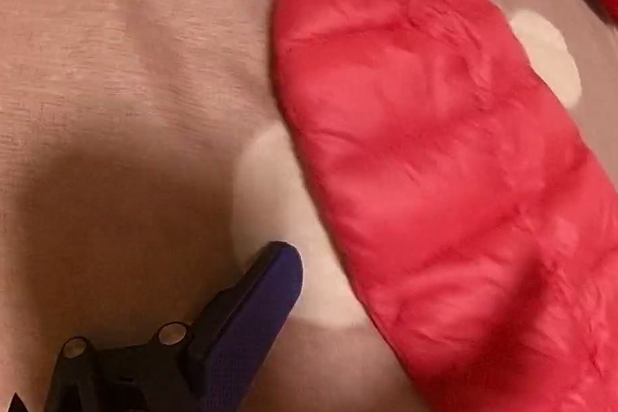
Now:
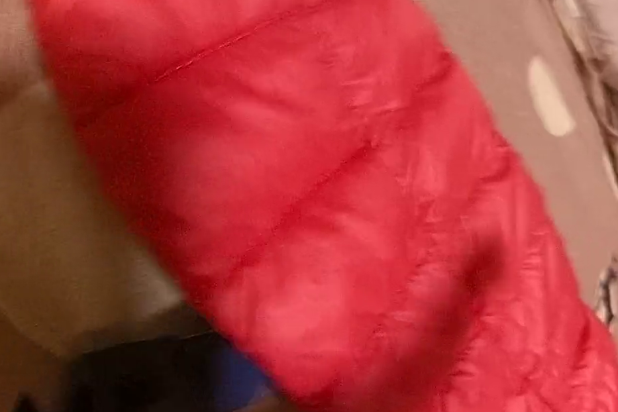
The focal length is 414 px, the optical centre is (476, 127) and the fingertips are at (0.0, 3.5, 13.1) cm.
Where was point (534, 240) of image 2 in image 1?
out of view
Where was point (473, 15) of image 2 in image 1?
[607, 122]
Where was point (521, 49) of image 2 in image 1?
out of view
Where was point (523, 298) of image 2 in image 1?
out of view
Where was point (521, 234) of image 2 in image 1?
out of view
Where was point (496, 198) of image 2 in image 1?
out of view
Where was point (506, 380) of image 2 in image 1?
out of view
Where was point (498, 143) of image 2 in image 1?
out of view
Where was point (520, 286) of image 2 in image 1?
out of view
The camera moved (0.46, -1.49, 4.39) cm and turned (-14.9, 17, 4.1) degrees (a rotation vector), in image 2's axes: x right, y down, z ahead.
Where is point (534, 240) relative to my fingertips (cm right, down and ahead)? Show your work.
Match in image 1: out of view, so can't triangulate
Estimated depth ≈ 17.2 cm
Right of the camera = (x - centre x) × depth / focal length = (534 - 476) × 17.2 / 414 = 2.4 cm
Down from the camera = (y - centre y) × depth / focal length = (240 - 127) × 17.2 / 414 = 4.7 cm
From the fingertips = (right, down, depth) - fingertips = (2.4, 4.7, 17.2) - (0.0, 3.5, 13.1) = (2.4, 1.2, 4.1) cm
Is that point where the fingertips would close? no
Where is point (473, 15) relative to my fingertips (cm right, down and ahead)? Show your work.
Match in image 1: (607, 122)
Lens distortion: small
Corrected for the turn = (607, 122) rotated by (14.9, -17, -4.1) degrees = (477, 9)
Parallax in y = 9 - 15 = -6 px, too small to triangulate
Estimated depth ≈ 23.8 cm
Right of the camera ≈ -0.2 cm
Down from the camera ≈ -6.6 cm
From the fingertips = (right, down, depth) - fingertips = (-0.2, -6.6, 23.8) - (0.0, 3.5, 13.1) = (-0.2, -10.1, 10.7) cm
Is that point where the fingertips would close? no
